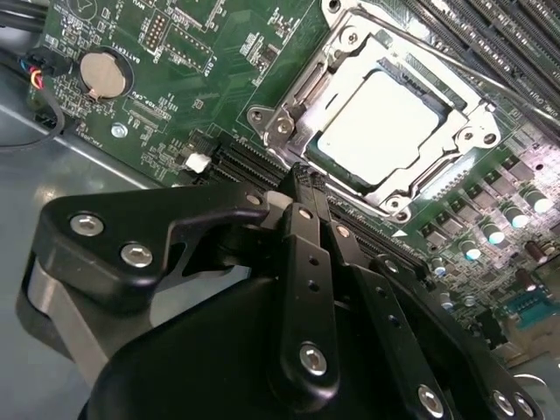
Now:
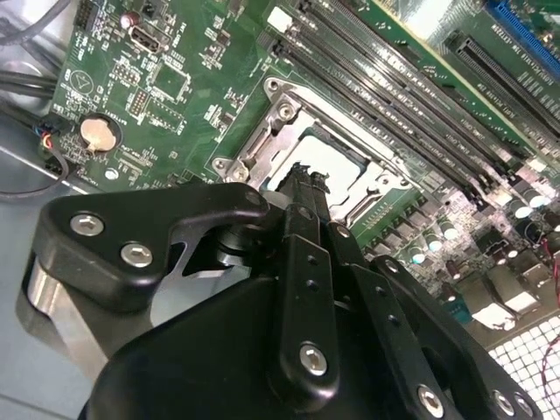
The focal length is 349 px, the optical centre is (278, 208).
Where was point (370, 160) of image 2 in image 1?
[452, 107]
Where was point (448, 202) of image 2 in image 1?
[540, 165]
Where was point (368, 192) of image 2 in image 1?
[444, 152]
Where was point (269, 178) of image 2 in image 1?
[321, 132]
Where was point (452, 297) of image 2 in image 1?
[532, 287]
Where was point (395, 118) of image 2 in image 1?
[490, 50]
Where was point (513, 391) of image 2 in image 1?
on the gripper
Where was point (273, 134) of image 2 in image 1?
[330, 71]
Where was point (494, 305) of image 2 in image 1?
out of view
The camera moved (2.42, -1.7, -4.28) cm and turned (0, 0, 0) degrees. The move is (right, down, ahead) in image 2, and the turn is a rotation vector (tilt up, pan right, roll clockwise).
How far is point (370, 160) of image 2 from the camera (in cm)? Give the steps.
Match in image 1: (452, 107)
Lens distortion: small
Without the rotation = (452, 107) rotated by (0, 0, 0) degrees = (452, 107)
Shift in x = 452 - 370 = 82 px
Pixels from centre = 452 - 278 = 174 px
Depth = (focal length * move right - pixels from centre * move ahead) / shift = (349 * 2.42 - 174 * (-4.28)) / 82 = (844.58 - (-744.72)) / 82 = 1589.3 / 82 = 19.4 cm
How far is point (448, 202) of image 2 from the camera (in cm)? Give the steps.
Match in image 1: (540, 165)
Lens distortion: small
Without the rotation = (540, 165) rotated by (0, 0, 0) degrees = (540, 165)
Shift in x = 540 - 448 = 92 px
Pixels from centre = 540 - 278 = 262 px
Depth = (focal length * move right - pixels from centre * move ahead) / shift = (349 * 2.42 - 262 * (-4.28)) / 92 = (844.58 - (-1121.36)) / 92 = 1965.94 / 92 = 21.4 cm
